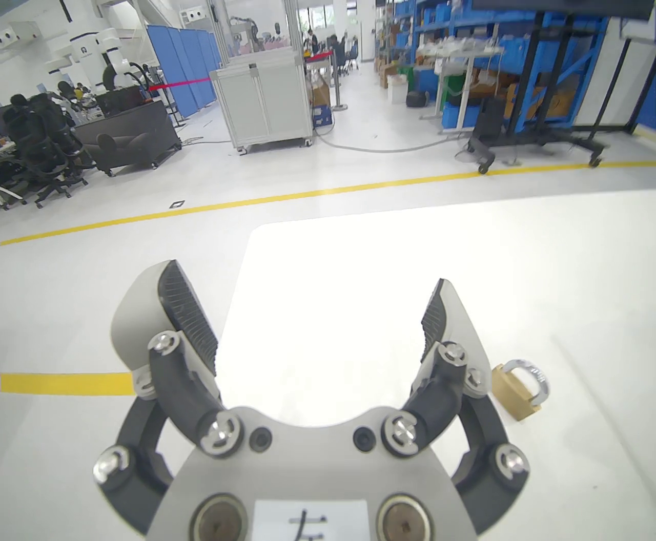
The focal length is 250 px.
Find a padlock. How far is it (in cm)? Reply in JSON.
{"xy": [515, 392], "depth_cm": 20.6}
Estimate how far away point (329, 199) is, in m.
1.947
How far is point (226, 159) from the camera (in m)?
2.993
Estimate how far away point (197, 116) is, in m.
5.555
